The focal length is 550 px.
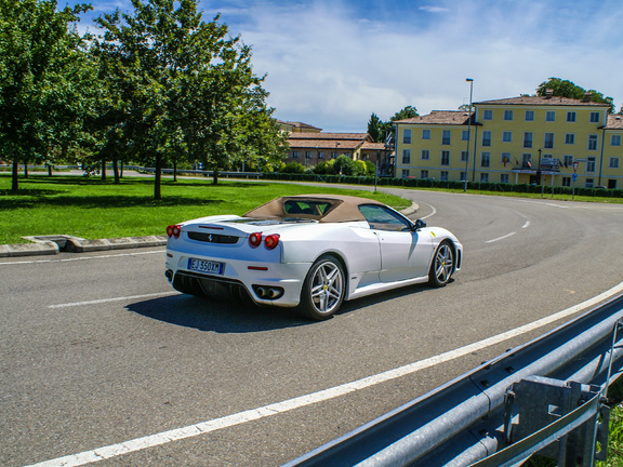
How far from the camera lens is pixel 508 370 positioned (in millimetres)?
2824

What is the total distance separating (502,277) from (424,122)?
2790 inches

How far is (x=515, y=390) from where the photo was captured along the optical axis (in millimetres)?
2599

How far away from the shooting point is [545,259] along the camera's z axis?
11096 millimetres

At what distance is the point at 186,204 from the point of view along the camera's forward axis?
23823 mm

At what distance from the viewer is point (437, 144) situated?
76819 millimetres

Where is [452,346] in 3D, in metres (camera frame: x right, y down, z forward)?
(1.34, 1.07, 5.26)

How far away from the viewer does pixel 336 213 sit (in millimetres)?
6657

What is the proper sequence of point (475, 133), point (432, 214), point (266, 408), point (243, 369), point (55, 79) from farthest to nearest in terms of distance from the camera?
point (475, 133) → point (432, 214) → point (55, 79) → point (243, 369) → point (266, 408)

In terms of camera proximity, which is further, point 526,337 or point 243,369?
point 526,337

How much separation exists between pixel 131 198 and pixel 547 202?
26.6 metres

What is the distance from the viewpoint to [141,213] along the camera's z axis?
18759 millimetres

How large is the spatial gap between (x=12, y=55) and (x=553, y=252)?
18137mm

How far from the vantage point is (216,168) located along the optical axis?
87.9ft

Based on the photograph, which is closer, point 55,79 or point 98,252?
point 98,252

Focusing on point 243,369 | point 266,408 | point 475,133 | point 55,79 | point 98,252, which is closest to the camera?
point 266,408

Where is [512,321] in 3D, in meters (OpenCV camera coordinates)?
(2.25, 0.99, 6.22)

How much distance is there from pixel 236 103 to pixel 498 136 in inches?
2192

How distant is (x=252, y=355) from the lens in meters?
4.83

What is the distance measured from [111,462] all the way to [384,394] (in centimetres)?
194

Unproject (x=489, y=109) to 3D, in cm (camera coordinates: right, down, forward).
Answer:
(2336, -1626, 7290)

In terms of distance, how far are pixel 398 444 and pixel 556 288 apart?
7.03 metres

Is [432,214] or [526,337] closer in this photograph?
[526,337]
